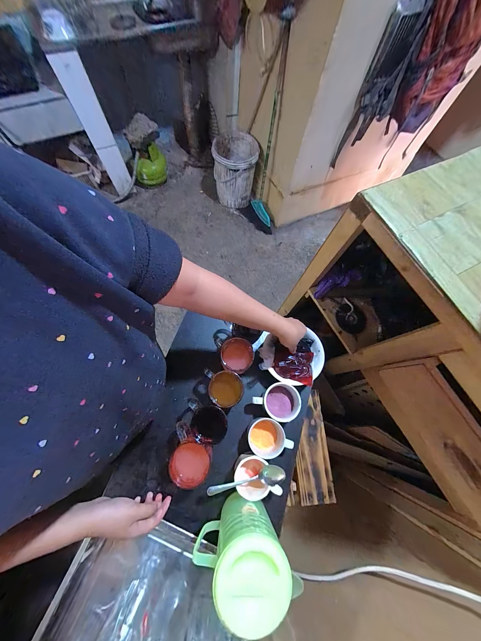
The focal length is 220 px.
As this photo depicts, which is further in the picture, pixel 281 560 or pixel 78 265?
pixel 281 560

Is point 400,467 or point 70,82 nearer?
point 400,467

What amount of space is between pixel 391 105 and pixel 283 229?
2.514 feet

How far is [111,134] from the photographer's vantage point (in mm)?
1181

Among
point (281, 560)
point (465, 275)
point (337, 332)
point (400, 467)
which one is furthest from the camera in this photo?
point (400, 467)

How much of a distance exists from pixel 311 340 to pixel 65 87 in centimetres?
153.4

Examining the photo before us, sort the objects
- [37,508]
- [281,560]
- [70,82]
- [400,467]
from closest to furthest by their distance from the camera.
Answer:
1. [37,508]
2. [281,560]
3. [400,467]
4. [70,82]

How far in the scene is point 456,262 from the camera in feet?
1.291

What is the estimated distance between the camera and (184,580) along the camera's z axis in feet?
1.494

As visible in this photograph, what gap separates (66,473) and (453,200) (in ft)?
2.516

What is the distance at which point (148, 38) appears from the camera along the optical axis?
1028 millimetres

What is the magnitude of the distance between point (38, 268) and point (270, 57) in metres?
1.453

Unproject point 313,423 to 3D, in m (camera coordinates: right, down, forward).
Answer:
(0.222, 0.313, 0.676)

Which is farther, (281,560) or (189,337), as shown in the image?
(189,337)

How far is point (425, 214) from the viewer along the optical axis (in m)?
0.427

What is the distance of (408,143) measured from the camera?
1.320 meters

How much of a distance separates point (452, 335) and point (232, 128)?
61.89 inches

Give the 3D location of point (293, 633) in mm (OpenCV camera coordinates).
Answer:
(122, 717, 510)

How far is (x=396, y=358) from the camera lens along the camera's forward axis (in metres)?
0.520

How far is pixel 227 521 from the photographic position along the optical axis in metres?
0.448

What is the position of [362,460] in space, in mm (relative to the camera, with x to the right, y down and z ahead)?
(503, 578, 918)

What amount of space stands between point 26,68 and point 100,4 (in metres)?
0.419

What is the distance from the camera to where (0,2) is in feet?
2.932
